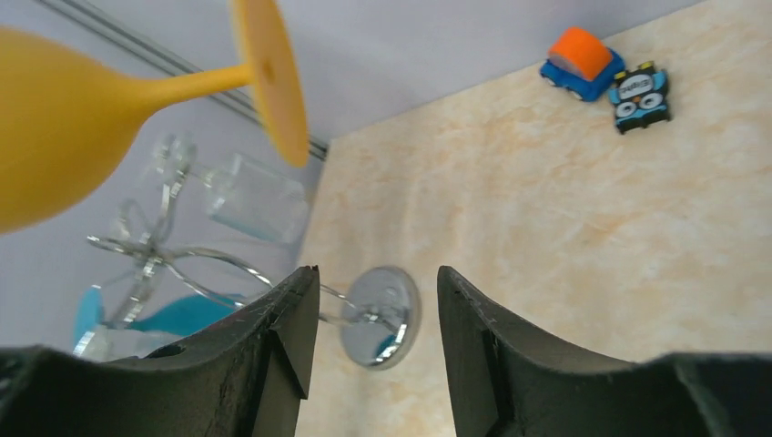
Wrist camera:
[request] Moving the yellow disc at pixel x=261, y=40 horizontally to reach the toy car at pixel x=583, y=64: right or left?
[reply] right
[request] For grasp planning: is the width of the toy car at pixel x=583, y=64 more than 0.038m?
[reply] yep
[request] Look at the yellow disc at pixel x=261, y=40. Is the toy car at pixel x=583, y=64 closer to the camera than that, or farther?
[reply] farther
